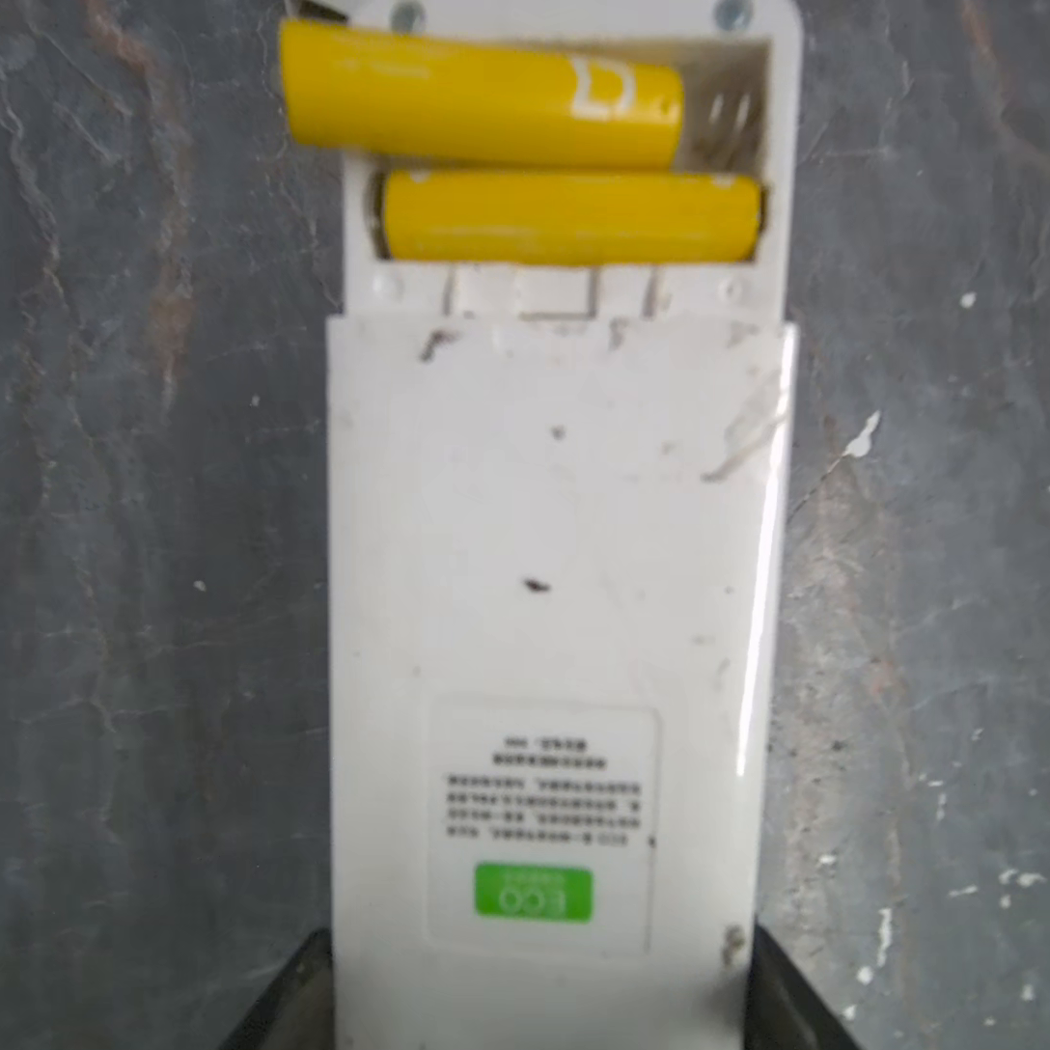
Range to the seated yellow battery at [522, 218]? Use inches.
2.9 inches

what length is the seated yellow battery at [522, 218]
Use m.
0.043 metres

